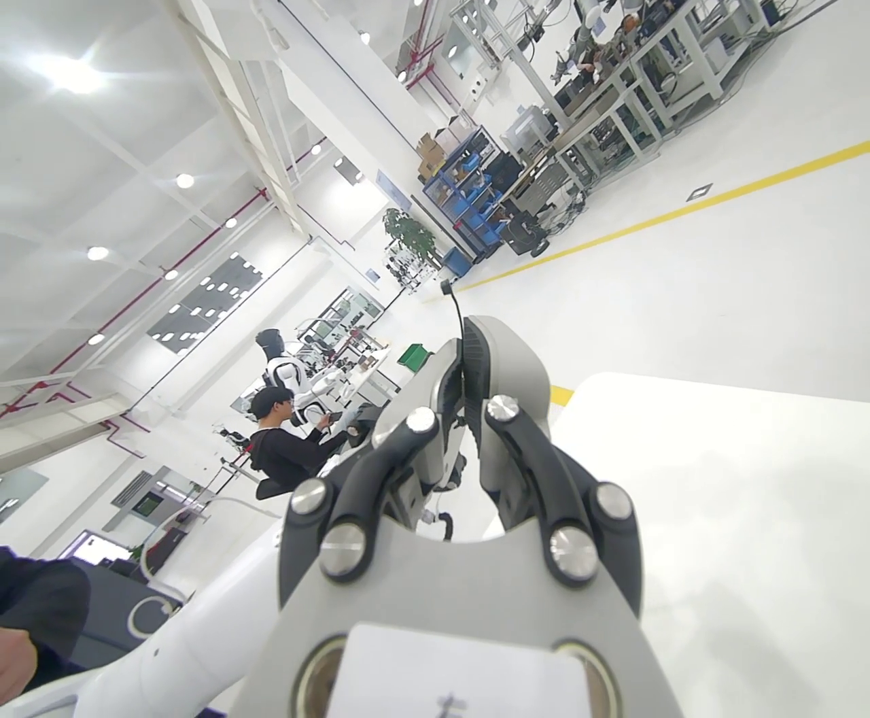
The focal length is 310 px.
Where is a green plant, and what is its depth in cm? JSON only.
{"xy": [399, 225], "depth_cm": 528.3}
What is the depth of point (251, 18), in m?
3.888
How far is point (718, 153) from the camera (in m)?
2.154
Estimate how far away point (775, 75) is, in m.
2.297
